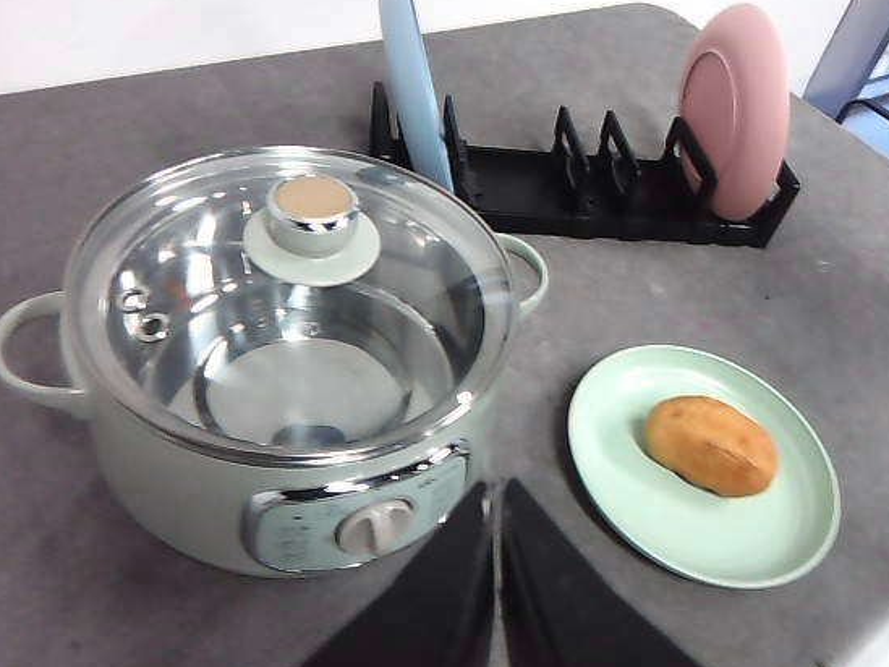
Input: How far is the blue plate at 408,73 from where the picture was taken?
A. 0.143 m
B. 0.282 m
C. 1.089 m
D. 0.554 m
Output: D.
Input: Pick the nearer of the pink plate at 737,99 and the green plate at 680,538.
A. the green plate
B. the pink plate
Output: A.
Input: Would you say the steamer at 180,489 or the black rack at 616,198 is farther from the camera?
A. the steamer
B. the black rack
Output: B.
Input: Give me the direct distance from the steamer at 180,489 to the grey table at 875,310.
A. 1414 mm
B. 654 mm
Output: B.
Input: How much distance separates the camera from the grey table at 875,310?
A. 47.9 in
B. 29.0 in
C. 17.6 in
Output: B.
